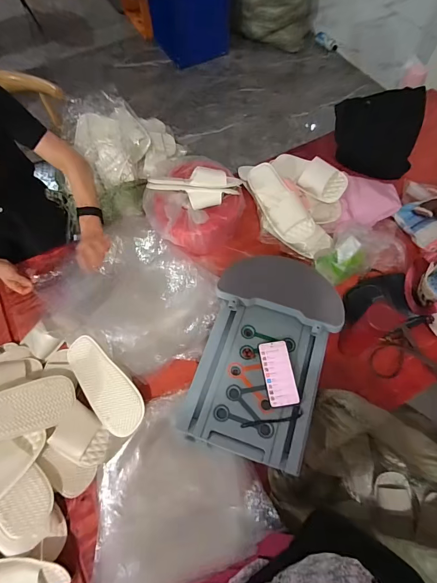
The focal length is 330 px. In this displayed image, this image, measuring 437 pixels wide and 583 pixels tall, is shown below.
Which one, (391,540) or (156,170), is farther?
(156,170)

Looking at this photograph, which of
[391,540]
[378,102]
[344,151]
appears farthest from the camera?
[344,151]

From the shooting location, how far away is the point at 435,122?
1.497 metres

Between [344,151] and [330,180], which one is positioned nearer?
[330,180]

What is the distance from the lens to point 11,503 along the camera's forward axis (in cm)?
66.5

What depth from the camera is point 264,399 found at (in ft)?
2.718

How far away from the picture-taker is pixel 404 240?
1142 mm

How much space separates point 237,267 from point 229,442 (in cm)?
45.1

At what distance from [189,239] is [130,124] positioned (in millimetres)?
515

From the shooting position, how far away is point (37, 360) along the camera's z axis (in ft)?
2.995

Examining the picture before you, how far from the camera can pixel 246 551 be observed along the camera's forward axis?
662 millimetres

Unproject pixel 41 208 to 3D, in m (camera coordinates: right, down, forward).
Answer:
(-0.635, -0.299, 1.175)

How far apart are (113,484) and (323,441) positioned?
525mm

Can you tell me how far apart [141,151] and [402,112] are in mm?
910

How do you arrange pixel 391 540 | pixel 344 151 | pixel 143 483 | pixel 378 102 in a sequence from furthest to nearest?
pixel 344 151 > pixel 378 102 > pixel 391 540 > pixel 143 483

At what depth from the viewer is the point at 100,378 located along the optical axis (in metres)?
0.828

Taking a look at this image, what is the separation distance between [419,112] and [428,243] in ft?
1.503

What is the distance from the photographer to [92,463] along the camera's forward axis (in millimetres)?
774

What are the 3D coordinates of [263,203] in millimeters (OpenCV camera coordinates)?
(145, -286, 1064)

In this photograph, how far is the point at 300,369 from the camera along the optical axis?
2.884ft

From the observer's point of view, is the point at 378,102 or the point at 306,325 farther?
the point at 378,102

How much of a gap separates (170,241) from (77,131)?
569mm

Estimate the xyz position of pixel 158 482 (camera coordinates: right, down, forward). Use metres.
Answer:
(-0.145, 0.462, 0.792)
